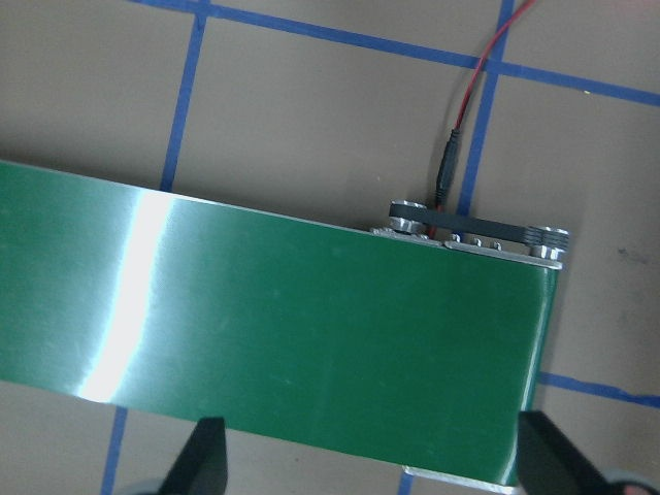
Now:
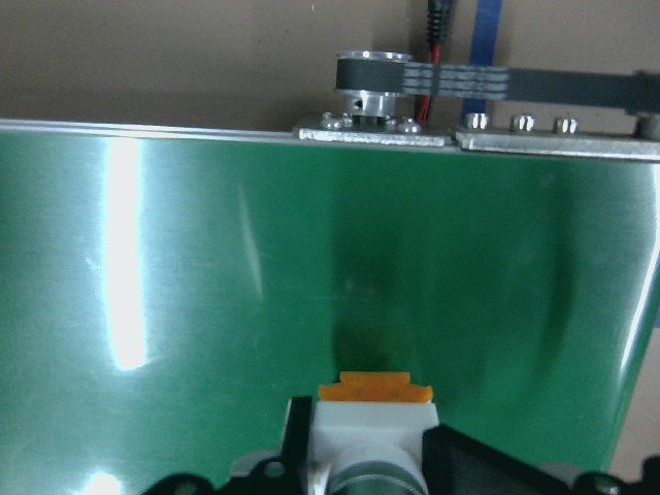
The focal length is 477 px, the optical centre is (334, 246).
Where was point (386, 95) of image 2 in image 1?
[412, 222]
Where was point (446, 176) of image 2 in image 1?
[439, 260]
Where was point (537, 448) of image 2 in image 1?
[482, 425]
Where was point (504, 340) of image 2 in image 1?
[465, 353]
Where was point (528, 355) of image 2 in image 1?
[477, 363]
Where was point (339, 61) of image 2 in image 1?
[391, 204]
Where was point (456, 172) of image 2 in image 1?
[444, 259]
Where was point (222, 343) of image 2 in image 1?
[315, 334]
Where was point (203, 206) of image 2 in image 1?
[322, 259]
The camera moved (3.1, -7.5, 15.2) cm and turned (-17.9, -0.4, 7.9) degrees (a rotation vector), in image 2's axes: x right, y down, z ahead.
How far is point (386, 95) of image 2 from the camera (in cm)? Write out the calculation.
Same point in image 1: (412, 222)
Lens distortion: small
Corrected for the turn = (412, 222) rotated by (17.9, 0.4, -7.9) degrees = (406, 53)
Shift in y = 53 - 95 = -42 px
Pixels from centre = 53 - 246 = -193 px
Depth = (focal length × move down - pixels from centre × move ahead) / shift = (477 × (-7.5) - (-193) × 15.2) / (-42) = (-3577.5 - (-2933.6)) / (-42) = -643.9 / (-42) = 15.3 cm
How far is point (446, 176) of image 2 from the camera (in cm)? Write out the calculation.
Same point in image 1: (439, 260)
Lens distortion: small
Corrected for the turn = (439, 260) rotated by (17.9, 0.4, -7.9) degrees = (438, 92)
Shift in y = 92 - 176 = -84 px
Pixels from centre = 92 - 246 = -154 px
Depth = (focal length × move down - pixels from centre × move ahead) / shift = (477 × (-7.5) - (-154) × 15.2) / (-84) = (-3577.5 - (-2340.8)) / (-84) = -1236.7 / (-84) = 14.7 cm
